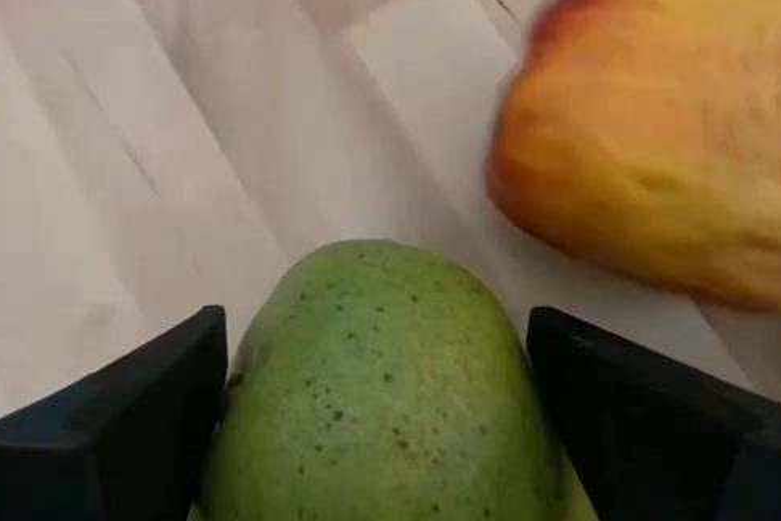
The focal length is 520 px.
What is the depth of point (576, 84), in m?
0.093
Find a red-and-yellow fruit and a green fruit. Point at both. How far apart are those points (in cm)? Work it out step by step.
Red-and-yellow fruit: pixel (670, 163), depth ≈ 8.4 cm
Green fruit: pixel (381, 428), depth ≈ 7.6 cm
Offset across the image ≈ 6.2 cm
Depth offset = 8.4 - 7.6 = 0.8 cm
Distance = √(offset across the image² + depth offset²) = √(6.2² + 0.8²) = 6.3 cm
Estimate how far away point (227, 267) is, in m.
0.157
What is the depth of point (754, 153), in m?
0.080
